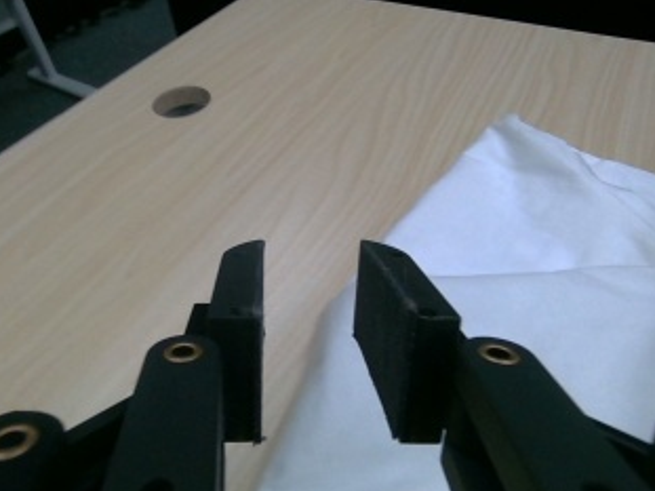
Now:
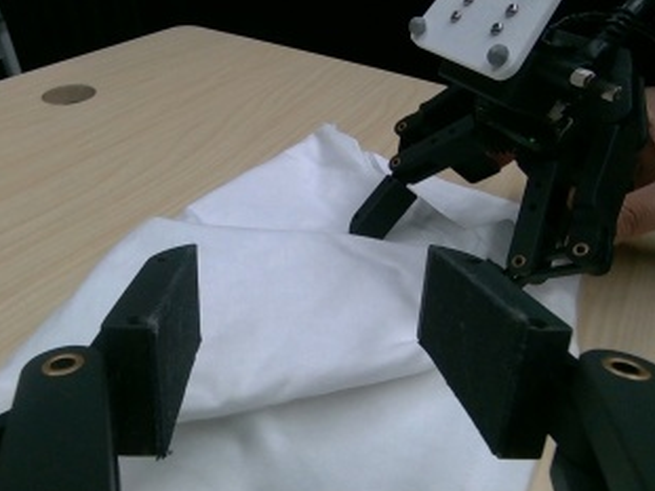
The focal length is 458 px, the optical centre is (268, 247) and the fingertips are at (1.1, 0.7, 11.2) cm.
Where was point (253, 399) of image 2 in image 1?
out of view
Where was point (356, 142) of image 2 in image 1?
[563, 141]
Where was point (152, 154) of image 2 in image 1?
[317, 177]
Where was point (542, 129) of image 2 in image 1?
out of view
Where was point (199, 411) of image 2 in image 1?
out of view
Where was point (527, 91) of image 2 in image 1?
out of view
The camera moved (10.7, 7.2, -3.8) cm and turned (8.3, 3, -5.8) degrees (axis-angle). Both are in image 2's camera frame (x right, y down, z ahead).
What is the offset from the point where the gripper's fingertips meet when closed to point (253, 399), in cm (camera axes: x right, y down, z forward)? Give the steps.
In image 1: out of view, so can't triangulate
Depth ≈ 17.2 cm
Right of the camera = (x − centre x) × depth / focal length = (253 − 268) × 17.2 / 458 = -0.6 cm
Down from the camera = (y − centre y) × depth / focal length = (399 − 247) × 17.2 / 458 = 5.7 cm
Offset = (right, down, depth) − fingertips = (-0.6, 5.7, 17.2) − (1.1, 0.7, 11.2) = (-1.7, 5.0, 6.0) cm
Would the fingertips close on that exact spot? no
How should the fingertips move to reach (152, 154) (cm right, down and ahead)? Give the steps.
In image 1: (317, 177)
Lens distortion: small
With the camera's turn undone = (317, 177) rotated by (-8.3, -3, 5.8) degrees = (296, 248)
Parallax in x = 296 − 152 = 144 px
Pixels from centre = 296 − 268 = 28 px
Depth = (focal length × move right − pixels from centre × move ahead) / parallax = (458 × 10.7 − 28 × (-3.8)) / 144 = (4900.6 − (-106.4)) / 144 = 5007 / 144 = 34.8 cm
Right of the camera = (x − centre x) × depth / focal length = (152 − 268) × 34.8 / 458 = -8.8 cm
Down from the camera = (y − centre y) × depth / focal length = (154 − 247) × 34.8 / 458 = -7.1 cm
Offset = (right, down, depth) − fingertips = (-8.8, -7.1, 34.8) − (1.1, 0.7, 11.2) = (-9.9, -7.8, 23.6) cm
Would the fingertips close on that exact spot? no
